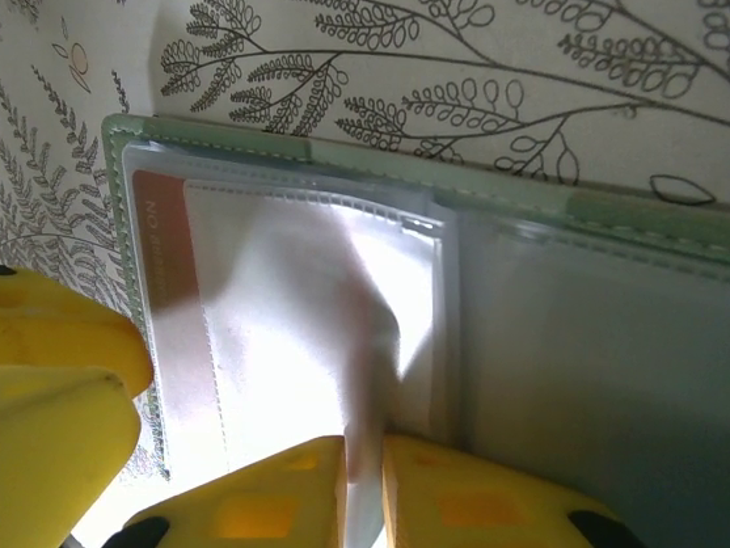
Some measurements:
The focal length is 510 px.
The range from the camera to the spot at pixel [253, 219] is 9.3 cm.
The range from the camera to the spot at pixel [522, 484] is 7.1 cm.
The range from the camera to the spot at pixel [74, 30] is 12.3 cm.
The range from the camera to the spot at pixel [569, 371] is 6.8 cm.
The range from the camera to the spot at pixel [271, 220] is 9.0 cm.
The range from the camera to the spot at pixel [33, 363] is 9.9 cm.
